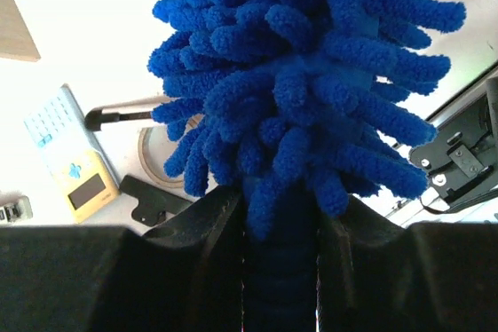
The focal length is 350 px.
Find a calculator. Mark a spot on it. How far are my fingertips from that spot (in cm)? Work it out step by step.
Where the fingertips would meet: pixel (280, 166), depth ≈ 14.9 cm
Calculator: pixel (75, 161), depth ≈ 43.8 cm
Ahead = object depth - fingertip depth = 43.8 - 14.9 = 28.9 cm
Right of the fingertips ≈ -26.3 cm
Down from the fingertips ≈ 2.8 cm
Total distance = √(ahead² + right² + down²) = √(28.9² + (-26.3)² + 2.8²) = 39.2 cm
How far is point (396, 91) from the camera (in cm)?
11.0
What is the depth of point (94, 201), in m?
0.434
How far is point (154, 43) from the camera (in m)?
0.417
